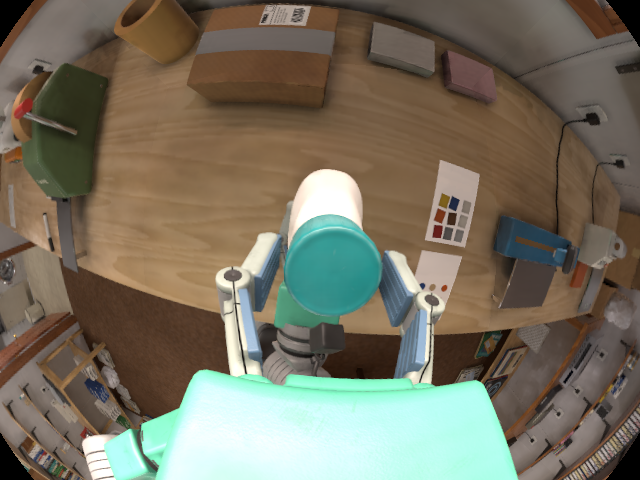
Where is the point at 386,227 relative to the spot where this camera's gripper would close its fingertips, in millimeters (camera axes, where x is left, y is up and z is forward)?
(-108, 37, 251)

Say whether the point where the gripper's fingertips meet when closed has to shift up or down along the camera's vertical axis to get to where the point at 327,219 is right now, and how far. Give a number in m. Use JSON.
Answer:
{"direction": "up", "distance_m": 0.026}

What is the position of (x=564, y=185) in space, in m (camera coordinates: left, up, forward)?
(-0.704, 0.157, 0.355)

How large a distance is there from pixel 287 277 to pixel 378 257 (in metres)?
0.04

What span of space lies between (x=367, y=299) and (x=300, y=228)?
0.06 m

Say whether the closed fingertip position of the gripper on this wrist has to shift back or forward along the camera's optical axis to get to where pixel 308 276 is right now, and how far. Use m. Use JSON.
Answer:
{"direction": "back", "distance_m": 0.020}

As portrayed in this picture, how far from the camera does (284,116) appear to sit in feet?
1.07

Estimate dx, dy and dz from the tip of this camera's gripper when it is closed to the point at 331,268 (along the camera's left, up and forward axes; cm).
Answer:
(0.1, 0.2, -2.1)

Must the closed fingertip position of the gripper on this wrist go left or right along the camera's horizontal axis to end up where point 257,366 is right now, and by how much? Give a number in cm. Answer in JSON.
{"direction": "left", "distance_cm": 2.6}

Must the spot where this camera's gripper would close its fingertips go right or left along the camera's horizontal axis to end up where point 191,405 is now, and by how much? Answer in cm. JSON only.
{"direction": "left", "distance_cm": 3.0}

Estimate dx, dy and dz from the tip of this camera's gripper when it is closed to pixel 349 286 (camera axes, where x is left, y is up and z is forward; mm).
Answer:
(-8, -7, -18)

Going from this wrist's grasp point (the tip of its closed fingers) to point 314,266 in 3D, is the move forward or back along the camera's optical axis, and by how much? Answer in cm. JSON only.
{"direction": "back", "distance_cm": 2.1}

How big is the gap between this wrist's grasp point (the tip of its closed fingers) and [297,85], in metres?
0.24

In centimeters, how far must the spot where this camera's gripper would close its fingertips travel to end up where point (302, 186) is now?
8.8

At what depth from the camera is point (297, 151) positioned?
34.2 centimetres

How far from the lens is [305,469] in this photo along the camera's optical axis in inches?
0.89

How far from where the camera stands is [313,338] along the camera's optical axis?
0.18m

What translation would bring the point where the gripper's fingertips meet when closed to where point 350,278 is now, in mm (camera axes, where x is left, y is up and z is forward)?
(-8, -3, -19)

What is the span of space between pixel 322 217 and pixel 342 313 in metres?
0.05

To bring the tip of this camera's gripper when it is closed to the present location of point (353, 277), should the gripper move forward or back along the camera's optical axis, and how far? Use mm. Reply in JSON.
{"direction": "back", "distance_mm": 19}
